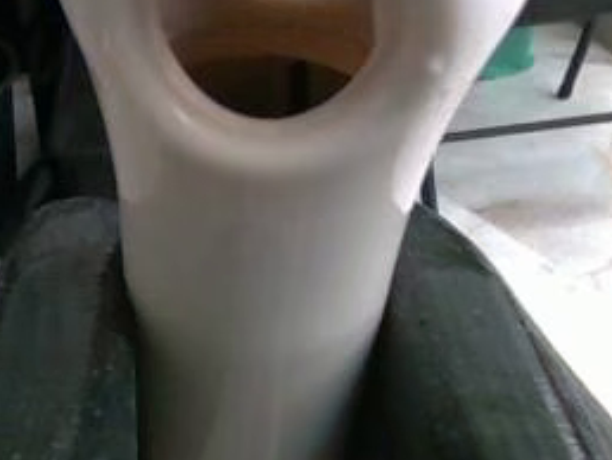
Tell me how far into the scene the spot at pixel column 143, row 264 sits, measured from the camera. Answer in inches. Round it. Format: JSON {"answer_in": 3}
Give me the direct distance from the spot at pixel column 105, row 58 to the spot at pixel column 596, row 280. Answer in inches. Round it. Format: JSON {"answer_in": 51}
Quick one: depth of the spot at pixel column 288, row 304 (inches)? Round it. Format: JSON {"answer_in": 3}
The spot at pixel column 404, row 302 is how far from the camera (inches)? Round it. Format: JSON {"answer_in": 3}
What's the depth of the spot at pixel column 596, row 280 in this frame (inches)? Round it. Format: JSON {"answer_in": 51}
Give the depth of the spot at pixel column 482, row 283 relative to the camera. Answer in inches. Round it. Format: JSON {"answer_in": 3}
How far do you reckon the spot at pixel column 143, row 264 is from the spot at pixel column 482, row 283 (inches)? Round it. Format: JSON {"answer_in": 1}
